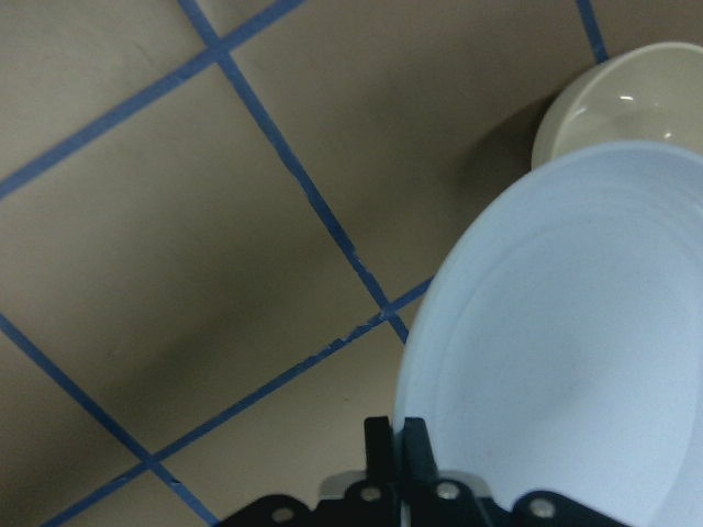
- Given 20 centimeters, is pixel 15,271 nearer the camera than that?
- No.
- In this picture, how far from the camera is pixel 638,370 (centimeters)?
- 21.7 centimeters.
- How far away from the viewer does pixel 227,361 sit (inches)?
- 16.4 inches.
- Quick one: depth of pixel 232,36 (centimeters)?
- 33.4 centimeters.
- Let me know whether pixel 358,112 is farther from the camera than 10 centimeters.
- Yes.
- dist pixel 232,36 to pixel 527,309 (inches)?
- 10.2 inches.
